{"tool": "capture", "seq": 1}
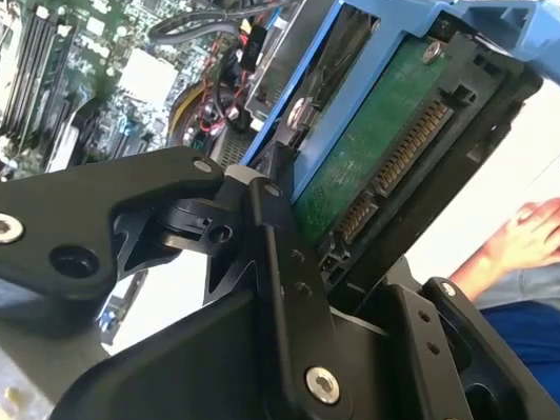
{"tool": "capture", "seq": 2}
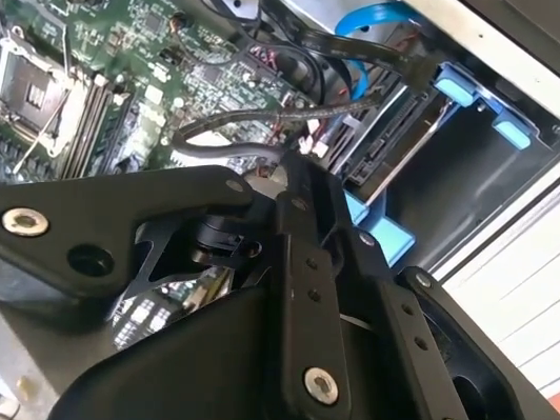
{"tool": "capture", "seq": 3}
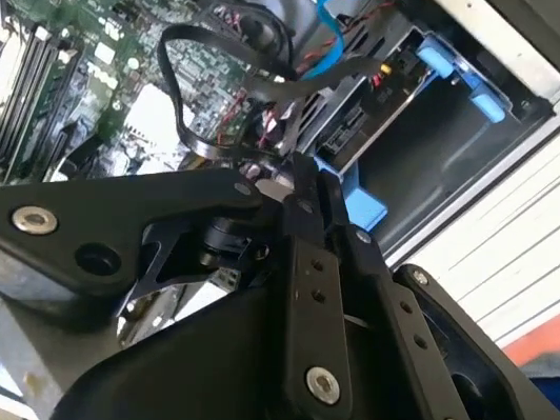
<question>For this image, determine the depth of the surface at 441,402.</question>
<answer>7.1 centimetres</answer>
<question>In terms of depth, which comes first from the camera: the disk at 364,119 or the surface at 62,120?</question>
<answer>the disk at 364,119</answer>
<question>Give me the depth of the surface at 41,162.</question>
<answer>37.6 centimetres</answer>
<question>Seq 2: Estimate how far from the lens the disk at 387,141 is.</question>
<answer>19.4 centimetres</answer>
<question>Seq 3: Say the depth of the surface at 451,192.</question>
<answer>20.1 centimetres</answer>
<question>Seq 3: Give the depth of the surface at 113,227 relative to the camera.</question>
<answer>8.1 centimetres</answer>
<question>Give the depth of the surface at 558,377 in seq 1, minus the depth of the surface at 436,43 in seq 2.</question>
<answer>54.8 centimetres</answer>
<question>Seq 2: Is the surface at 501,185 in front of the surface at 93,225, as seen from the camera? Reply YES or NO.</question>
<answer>NO</answer>
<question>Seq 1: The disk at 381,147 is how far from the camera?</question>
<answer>10.2 centimetres</answer>
